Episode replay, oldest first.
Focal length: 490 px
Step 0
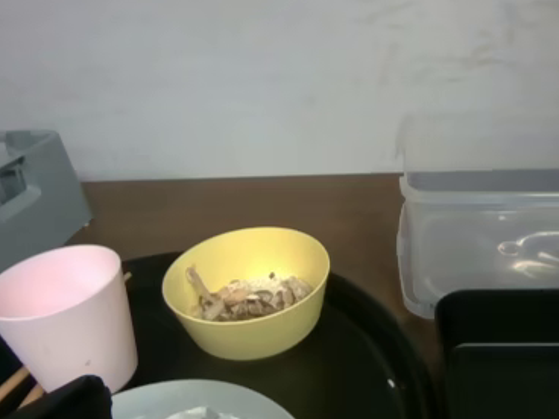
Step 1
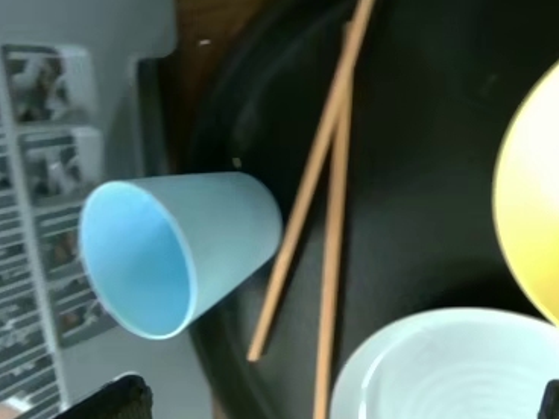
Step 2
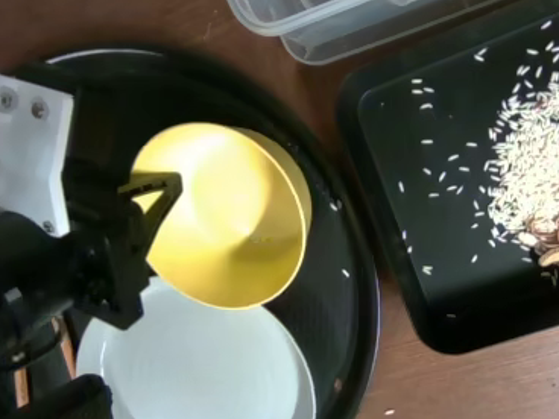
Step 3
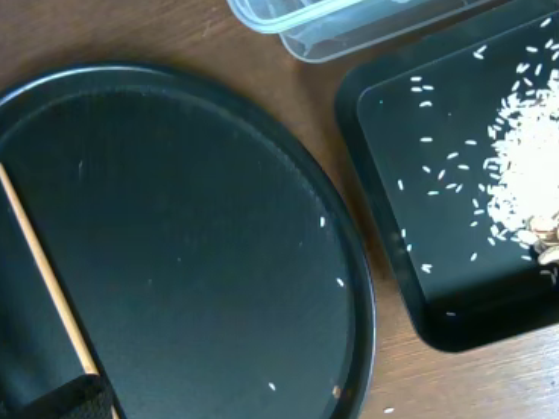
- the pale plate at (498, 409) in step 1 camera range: 9.1 inches
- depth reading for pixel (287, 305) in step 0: 14.2 inches
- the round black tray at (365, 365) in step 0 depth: 12.7 inches
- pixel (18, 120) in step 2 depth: 9.0 inches
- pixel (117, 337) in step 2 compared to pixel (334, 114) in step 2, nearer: pixel (334, 114) in step 2
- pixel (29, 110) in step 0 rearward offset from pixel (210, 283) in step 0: 11.5 inches
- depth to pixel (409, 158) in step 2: 12.7 inches
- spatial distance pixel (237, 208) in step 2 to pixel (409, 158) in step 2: 4.9 inches
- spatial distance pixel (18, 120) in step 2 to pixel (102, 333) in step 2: 8.0 inches
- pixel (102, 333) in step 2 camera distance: 15.1 inches
